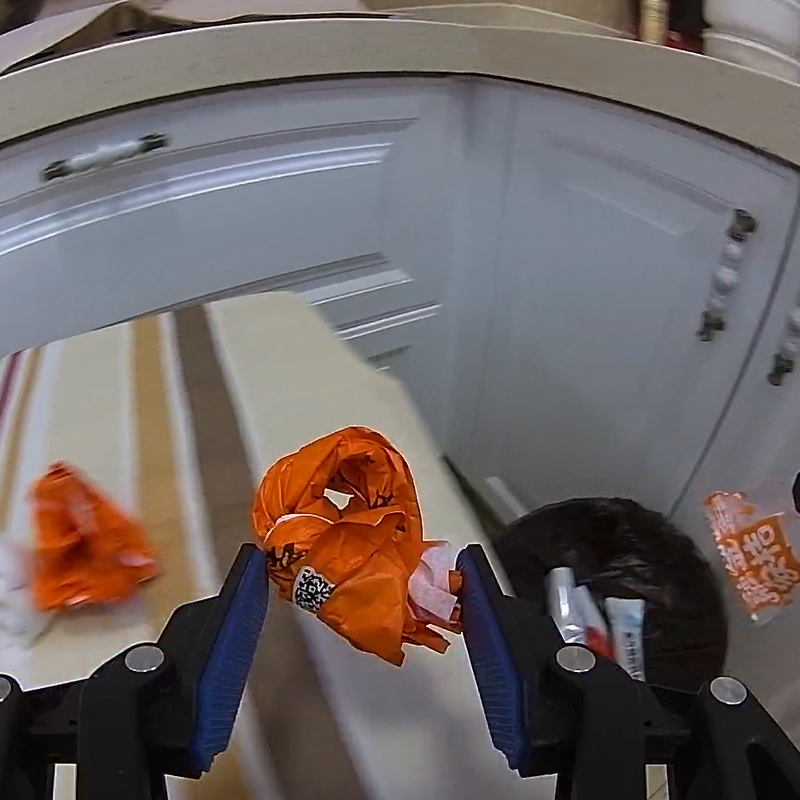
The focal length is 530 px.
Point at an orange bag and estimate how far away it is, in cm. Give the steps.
Pixel: (345, 565)
Endpoints: (300, 449), (403, 643)
Size in the image = √((403 − 300)² + (643 − 449)²) = 220 px
Real size ≈ 4.9 cm
Distance = focal length × real size / size in the image = 530 × 4.9 / 220 = 11.8 cm
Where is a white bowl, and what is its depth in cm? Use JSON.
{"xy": [720, 45], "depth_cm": 48.5}
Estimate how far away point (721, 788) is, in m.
0.045
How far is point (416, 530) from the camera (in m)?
0.118
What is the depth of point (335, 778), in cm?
14.7
